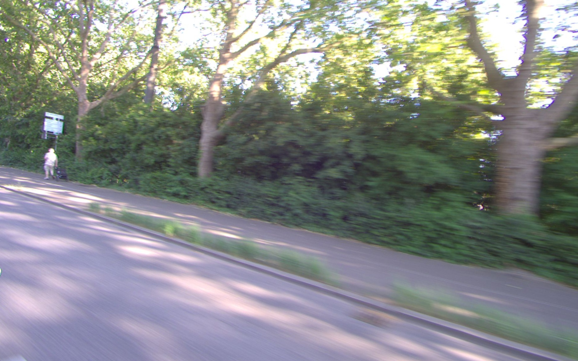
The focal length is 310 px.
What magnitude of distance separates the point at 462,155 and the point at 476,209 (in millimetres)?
1507

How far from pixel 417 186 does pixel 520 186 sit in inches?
92.4

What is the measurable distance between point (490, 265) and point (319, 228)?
462 cm

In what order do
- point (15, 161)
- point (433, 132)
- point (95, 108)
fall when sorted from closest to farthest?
1. point (433, 132)
2. point (95, 108)
3. point (15, 161)

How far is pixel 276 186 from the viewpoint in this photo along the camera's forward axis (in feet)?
36.7

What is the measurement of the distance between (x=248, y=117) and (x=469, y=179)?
7.60 meters

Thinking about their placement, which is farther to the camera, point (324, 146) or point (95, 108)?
point (95, 108)

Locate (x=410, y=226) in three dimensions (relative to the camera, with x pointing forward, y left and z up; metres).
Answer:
(8.43, -3.32, -1.20)

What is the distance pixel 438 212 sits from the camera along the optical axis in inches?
347

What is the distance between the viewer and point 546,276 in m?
6.69

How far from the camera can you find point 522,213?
7331 millimetres

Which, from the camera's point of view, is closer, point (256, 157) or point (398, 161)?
point (398, 161)

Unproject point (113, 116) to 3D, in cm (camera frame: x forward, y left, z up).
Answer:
(1981, 1108, 386)

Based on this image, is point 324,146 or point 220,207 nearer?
point 324,146

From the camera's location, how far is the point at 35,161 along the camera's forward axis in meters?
20.7

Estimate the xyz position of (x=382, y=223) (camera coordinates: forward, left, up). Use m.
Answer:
(8.73, -2.64, -1.18)

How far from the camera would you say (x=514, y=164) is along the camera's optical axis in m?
7.46

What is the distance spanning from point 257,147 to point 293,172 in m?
1.96

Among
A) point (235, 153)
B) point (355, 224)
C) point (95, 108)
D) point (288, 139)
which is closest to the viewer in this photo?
point (355, 224)

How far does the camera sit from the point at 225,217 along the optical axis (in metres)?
10.7

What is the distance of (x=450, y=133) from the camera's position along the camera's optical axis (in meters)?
9.21

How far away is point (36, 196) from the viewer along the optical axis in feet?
35.6

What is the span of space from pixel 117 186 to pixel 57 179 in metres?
3.48
